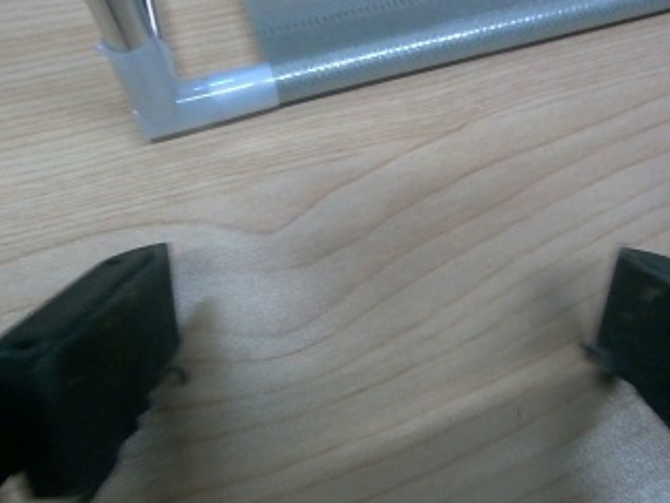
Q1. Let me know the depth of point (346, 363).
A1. About 9.4 cm.

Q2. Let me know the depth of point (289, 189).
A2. About 11.3 cm.

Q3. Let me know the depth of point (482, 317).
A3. About 9.8 cm.

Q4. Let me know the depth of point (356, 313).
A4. About 9.9 cm.

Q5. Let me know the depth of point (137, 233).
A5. About 10.8 cm.

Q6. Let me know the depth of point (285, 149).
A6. About 11.8 cm.

